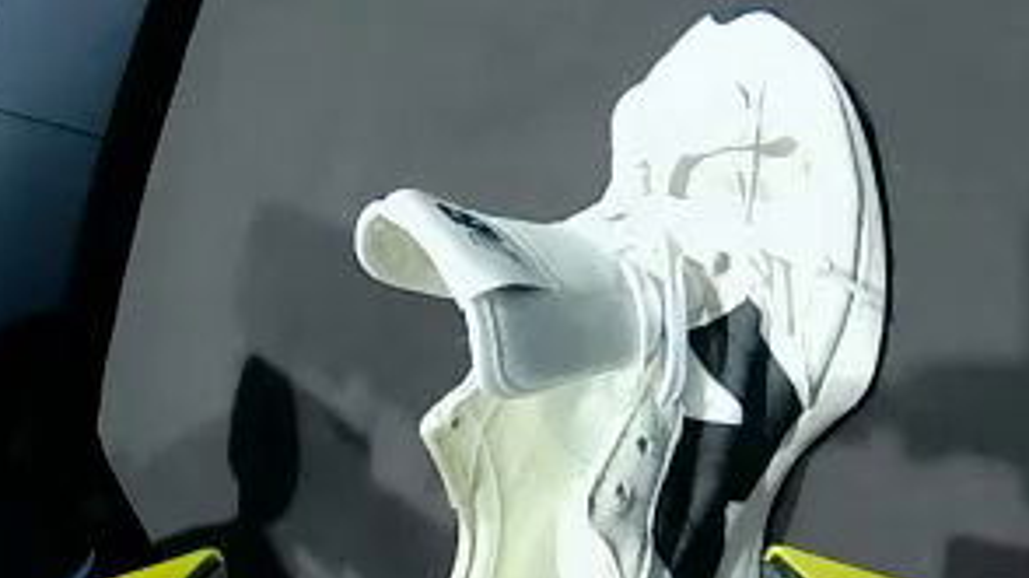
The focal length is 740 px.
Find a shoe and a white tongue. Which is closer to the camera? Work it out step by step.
Shoe: at (677, 334), depth ≈ 20.2 cm
White tongue: at (544, 299), depth ≈ 17.1 cm
Comparison: 17.1 < 20.2
Closer: white tongue
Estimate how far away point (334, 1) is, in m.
0.584
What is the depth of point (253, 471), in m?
0.562
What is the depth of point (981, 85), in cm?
22.5
